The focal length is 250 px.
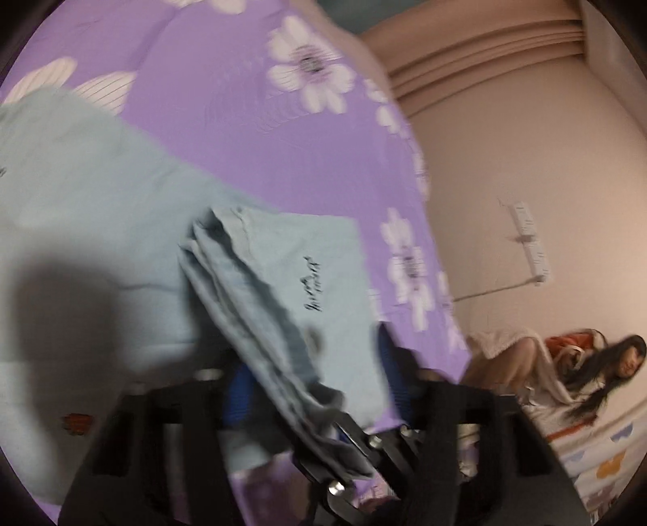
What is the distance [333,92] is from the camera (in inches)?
16.42

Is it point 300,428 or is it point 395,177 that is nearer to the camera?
point 300,428

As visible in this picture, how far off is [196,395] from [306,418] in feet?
0.15

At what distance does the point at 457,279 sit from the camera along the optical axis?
1145 mm

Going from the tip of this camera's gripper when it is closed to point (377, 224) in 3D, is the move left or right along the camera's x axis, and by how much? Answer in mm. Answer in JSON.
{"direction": "right", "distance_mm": 91}

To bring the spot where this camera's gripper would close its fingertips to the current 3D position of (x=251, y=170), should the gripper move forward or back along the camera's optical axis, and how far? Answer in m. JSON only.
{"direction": "forward", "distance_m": 0.076}

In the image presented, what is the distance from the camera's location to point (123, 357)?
8.3 cm

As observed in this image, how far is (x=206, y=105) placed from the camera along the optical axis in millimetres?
178

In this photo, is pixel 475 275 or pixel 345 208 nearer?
pixel 345 208

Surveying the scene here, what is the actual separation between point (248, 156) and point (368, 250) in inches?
8.33

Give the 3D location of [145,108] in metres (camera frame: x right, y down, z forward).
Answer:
(-0.136, -0.120, 0.124)

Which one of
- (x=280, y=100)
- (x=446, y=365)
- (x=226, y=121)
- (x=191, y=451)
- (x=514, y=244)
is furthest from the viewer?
(x=514, y=244)

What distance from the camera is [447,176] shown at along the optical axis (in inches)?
48.49

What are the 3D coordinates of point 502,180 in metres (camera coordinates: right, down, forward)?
(0.976, -0.459, 1.043)

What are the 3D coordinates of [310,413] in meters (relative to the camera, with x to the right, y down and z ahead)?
(-0.005, 0.058, 0.084)

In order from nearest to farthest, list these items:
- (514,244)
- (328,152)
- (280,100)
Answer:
(280,100) → (328,152) → (514,244)

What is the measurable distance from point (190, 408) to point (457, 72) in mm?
1766

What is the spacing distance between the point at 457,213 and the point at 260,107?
1230 mm

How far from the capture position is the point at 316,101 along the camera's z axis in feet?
1.23

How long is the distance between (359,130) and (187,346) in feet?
1.69

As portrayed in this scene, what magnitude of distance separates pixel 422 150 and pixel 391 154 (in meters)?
0.96

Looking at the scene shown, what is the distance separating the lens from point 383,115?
549 mm

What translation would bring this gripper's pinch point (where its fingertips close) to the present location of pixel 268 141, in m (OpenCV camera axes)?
(-0.060, -0.168, 0.109)

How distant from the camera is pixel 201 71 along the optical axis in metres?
0.18

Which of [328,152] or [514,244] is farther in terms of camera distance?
[514,244]

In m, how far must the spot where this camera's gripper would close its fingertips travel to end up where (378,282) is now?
0.23

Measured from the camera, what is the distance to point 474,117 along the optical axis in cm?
113.3
